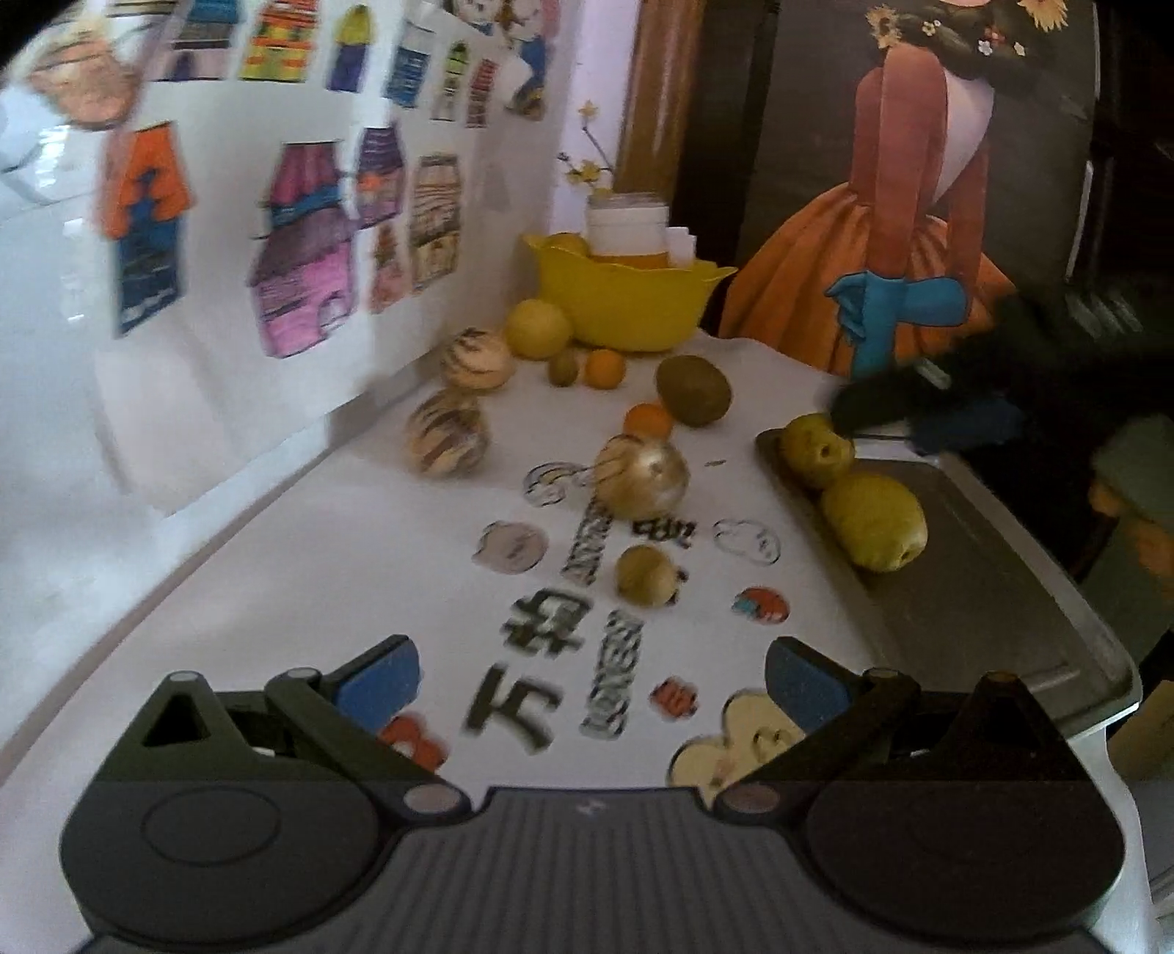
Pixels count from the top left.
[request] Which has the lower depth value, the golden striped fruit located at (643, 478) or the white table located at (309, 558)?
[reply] The white table
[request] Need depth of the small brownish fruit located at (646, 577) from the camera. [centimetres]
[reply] 23.4 cm
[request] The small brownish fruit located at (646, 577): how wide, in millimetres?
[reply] 32 mm
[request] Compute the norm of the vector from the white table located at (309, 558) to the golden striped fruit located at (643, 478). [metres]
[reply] 0.170 m
